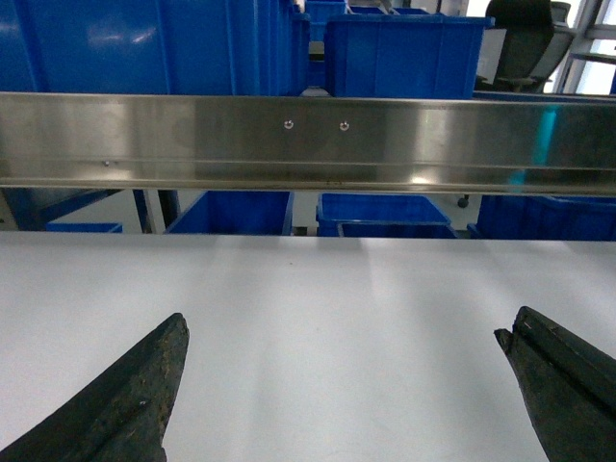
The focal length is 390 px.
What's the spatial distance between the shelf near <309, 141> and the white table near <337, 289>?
16.2 centimeters

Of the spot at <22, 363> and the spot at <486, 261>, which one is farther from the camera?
the spot at <486, 261>

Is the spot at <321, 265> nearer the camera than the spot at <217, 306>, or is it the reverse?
the spot at <217, 306>

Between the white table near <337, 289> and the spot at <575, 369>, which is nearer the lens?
the spot at <575, 369>

